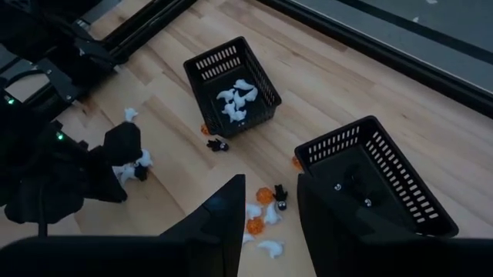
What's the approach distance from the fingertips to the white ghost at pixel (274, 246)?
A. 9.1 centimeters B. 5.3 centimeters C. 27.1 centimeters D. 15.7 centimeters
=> D
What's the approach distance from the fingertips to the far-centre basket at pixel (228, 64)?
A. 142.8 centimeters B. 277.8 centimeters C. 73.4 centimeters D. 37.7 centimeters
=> D
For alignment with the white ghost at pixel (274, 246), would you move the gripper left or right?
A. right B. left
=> A
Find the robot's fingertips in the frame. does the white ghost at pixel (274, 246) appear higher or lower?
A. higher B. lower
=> B
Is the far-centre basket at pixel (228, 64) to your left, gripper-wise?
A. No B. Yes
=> B
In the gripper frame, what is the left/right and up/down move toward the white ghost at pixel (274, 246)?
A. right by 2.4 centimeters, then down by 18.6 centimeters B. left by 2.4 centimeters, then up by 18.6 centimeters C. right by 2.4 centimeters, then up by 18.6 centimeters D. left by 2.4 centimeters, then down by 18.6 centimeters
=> A
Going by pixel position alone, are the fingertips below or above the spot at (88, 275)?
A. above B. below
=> A
